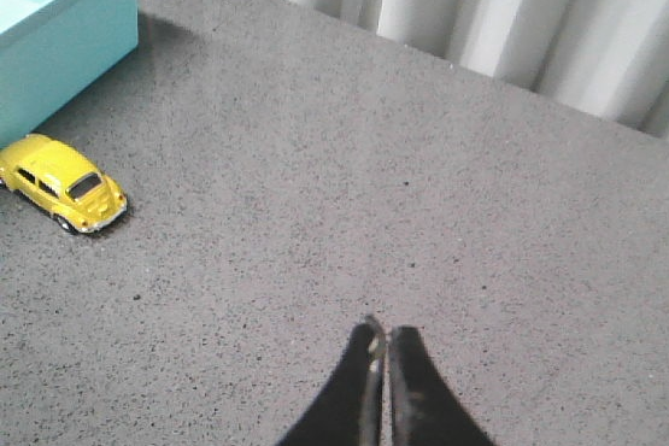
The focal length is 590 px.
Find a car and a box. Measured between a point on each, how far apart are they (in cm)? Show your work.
Car: pixel (63, 182), depth ~ 42.5 cm
Box: pixel (60, 18), depth ~ 46.9 cm
Offset across the image ~ 13.3 cm
Depth offset = 46.9 - 42.5 = 4.4 cm
Distance = sqrt(offset across the image**2 + depth offset**2) = sqrt(13.3**2 + 4.4**2) = 14.0 cm
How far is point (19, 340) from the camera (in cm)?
37.8
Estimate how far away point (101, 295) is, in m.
0.409
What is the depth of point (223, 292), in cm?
42.6
